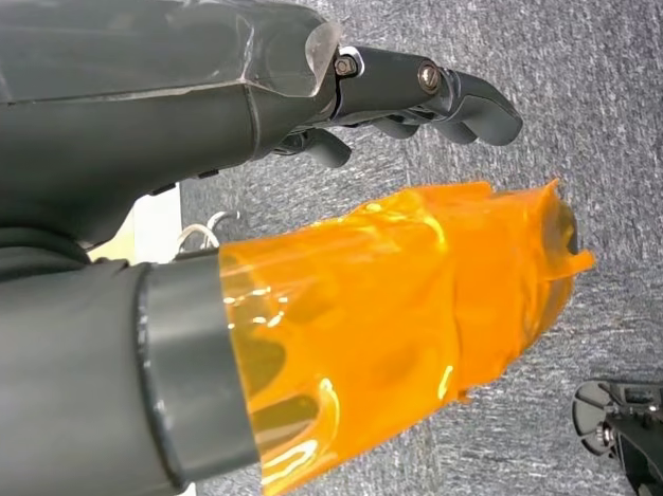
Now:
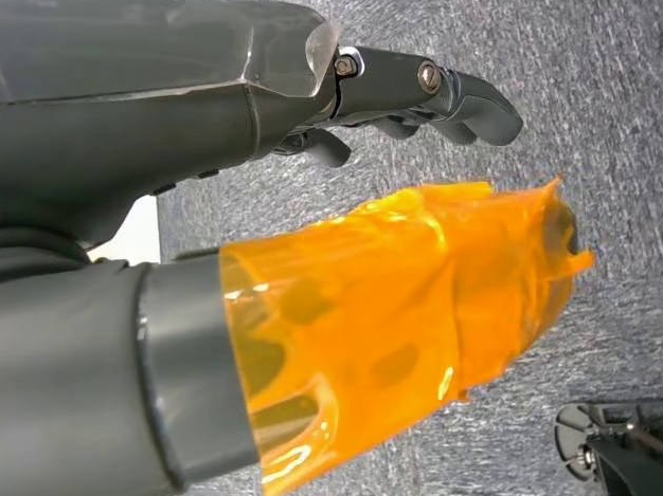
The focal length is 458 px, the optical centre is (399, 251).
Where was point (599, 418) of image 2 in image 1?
[620, 397]
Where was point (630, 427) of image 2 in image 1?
[653, 409]
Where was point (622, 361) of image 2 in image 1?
[648, 342]
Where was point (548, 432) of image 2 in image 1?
[565, 406]
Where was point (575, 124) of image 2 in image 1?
[623, 95]
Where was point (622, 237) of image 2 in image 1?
[661, 217]
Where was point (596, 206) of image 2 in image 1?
[637, 184]
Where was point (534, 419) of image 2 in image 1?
[552, 392]
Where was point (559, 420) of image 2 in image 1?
[578, 396]
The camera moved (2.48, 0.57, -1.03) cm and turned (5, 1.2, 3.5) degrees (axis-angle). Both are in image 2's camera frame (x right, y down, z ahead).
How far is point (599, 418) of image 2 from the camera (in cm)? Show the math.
Same point in image 1: (620, 397)
Lens distortion: small
Corrected for the turn = (620, 397) rotated by (-5, -1.2, -3.5) degrees = (625, 427)
Parallax in x = 625 − 599 = 26 px
Pixels from centre = 625 − 399 = 226 px
Depth = (focal length × move right − pixels from centre × move ahead) ÷ parallax = (458 × 2.48 − 226 × (-1.03)) ÷ 26 = (1135.84 − (-232.78)) ÷ 26 = 1368.62 ÷ 26 = 52.6 cm
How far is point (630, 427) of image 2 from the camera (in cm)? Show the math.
Same point in image 1: (653, 409)
Lens distortion: small
Corrected for the turn = (653, 409) rotated by (-5, -1.2, -3.5) degrees = (659, 437)
Parallax in x = 659 − 630 = 29 px
Pixels from centre = 659 − 399 = 260 px
Depth = (focal length × move right − pixels from centre × move ahead) ÷ parallax = (458 × 2.48 − 260 × (-1.03)) ÷ 29 = (1135.84 − (-267.8)) ÷ 29 = 1403.64 ÷ 29 = 48.4 cm
